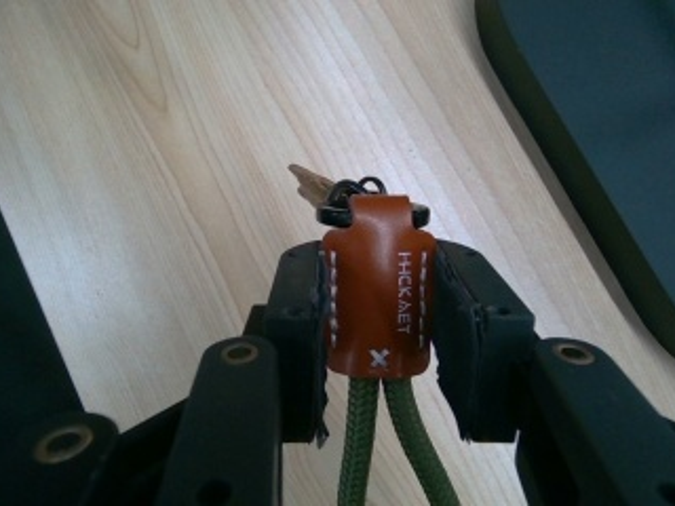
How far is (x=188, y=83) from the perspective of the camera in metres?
0.245

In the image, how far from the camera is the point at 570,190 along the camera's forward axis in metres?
0.231

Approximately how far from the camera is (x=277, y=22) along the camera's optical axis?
0.815 feet

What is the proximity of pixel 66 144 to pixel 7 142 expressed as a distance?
1.27 inches

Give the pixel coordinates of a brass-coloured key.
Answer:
(311,188)

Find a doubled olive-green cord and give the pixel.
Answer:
(359, 437)

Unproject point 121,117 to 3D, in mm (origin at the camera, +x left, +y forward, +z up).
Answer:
(115, 244, 73)

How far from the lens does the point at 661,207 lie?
23.3 cm

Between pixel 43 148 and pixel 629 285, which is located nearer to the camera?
pixel 629 285

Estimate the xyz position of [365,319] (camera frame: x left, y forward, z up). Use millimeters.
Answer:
(-6, 93, -13)

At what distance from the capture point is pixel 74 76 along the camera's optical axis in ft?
0.810

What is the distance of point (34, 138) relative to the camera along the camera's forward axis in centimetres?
24.3

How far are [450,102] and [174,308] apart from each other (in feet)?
0.586

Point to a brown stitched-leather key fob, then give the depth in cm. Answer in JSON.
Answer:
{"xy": [378, 302], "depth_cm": 9.2}

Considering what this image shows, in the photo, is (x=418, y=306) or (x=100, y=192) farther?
(x=100, y=192)

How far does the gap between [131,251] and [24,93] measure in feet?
0.352

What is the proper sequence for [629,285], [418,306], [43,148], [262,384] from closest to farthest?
[262,384]
[418,306]
[629,285]
[43,148]

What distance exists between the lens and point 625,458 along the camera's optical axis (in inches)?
1.94

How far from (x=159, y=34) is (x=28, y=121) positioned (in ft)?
0.276

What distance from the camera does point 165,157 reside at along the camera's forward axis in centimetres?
24.1
